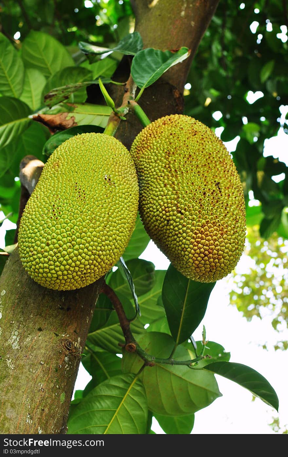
How far from the camera would you say the jackfruit @ 190,196 is? (in metres) A rough figure will do. 1.1 m
How far from the camera would you say the green leaf @ 171,378 is? (in metres) A rough figure will do. 1.2 m
How far from the camera would you say the jackfruit stem @ 133,342 is? (in metres) A rough figure will do. 1.2 m
